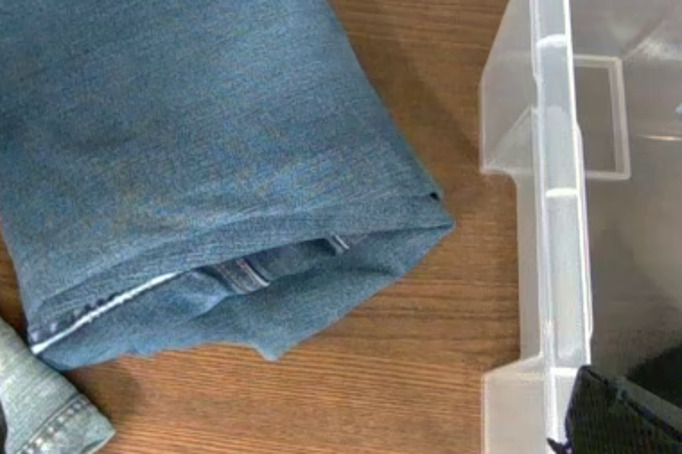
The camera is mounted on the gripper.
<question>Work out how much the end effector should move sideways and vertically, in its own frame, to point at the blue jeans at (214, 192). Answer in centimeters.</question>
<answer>You'd move 3.3cm to the left and 3.8cm down.</answer>
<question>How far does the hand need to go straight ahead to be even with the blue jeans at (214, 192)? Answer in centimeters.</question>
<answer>About 15.6cm along the axis.</answer>
